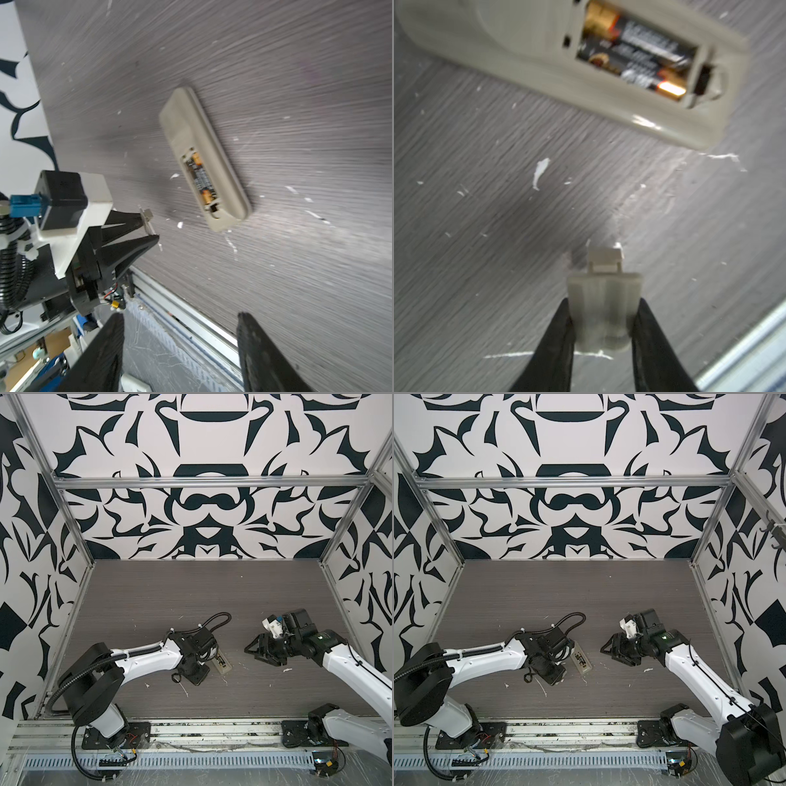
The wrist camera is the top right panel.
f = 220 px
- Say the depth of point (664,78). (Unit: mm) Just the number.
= 85
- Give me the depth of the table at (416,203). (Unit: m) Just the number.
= 0.107
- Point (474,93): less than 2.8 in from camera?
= No.
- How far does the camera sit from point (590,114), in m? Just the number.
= 0.104
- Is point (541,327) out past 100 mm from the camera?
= Yes.
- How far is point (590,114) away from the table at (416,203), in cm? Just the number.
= 9.0
